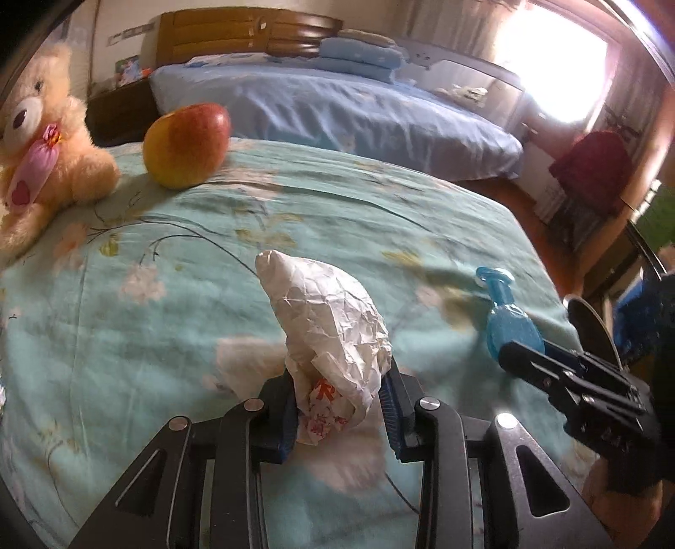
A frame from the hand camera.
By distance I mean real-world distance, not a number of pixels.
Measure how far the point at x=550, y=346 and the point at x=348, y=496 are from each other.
Best guess: 16.0 centimeters.
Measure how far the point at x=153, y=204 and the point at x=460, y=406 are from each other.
Best guess: 29.2 centimeters.
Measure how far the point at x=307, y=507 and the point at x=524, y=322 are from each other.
Best guess: 16.8 centimeters.
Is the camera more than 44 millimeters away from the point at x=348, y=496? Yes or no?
Yes
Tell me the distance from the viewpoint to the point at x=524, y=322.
About 14.3 centimeters.
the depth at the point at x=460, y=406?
13.4 centimeters or so.
